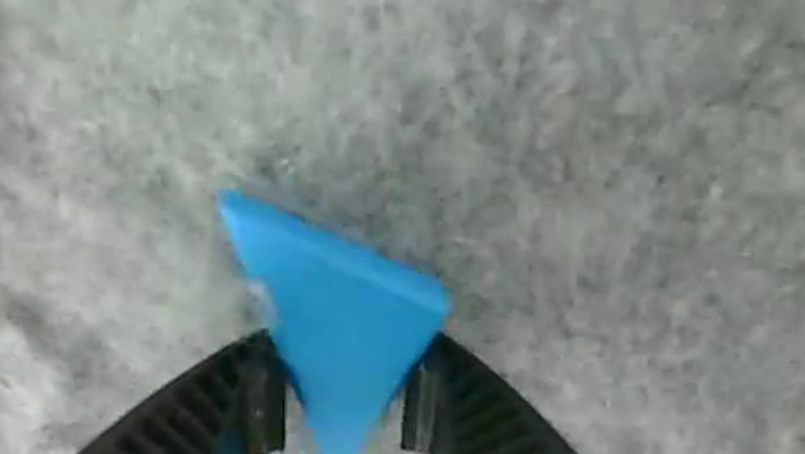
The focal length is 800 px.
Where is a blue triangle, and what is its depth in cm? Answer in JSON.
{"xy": [334, 311], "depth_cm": 10.9}
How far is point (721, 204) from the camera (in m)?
0.112
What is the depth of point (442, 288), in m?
0.109
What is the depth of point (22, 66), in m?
0.105
